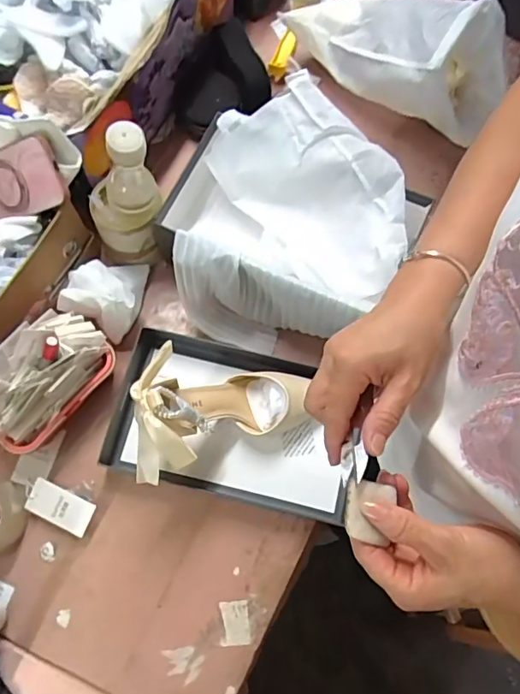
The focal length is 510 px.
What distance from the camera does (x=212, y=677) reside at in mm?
546

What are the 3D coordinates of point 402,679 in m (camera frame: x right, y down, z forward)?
(0.346, 0.809, 1.134)

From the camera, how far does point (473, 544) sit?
1.020 ft

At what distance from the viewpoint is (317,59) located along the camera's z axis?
79.5 centimetres

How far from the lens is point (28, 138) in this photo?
0.586m

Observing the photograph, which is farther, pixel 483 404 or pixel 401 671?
pixel 401 671

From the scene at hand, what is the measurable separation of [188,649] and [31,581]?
0.206 meters

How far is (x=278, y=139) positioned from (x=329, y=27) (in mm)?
234

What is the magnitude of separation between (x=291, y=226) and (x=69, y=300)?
0.294m

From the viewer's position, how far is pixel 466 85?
743 millimetres

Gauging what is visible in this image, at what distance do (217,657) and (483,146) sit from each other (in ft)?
1.889

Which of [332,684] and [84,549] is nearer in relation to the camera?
[84,549]

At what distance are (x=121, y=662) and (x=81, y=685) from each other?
5.0 centimetres

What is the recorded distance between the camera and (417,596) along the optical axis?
313 millimetres

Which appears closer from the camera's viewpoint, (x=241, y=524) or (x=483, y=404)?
(x=483, y=404)

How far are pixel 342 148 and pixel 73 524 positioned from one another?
0.550 m

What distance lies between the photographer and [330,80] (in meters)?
0.806

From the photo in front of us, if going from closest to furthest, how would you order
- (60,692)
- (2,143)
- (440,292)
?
(440,292) → (60,692) → (2,143)

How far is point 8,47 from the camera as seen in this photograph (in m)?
0.641

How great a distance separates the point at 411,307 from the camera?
1.200 feet

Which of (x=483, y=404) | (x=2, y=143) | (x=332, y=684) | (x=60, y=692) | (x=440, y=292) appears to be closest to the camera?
(x=483, y=404)

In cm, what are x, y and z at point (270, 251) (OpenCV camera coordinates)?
(1.4, -11.9, 67.9)

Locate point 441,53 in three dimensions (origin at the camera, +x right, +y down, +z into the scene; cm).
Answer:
(20.9, -33.0, 63.0)
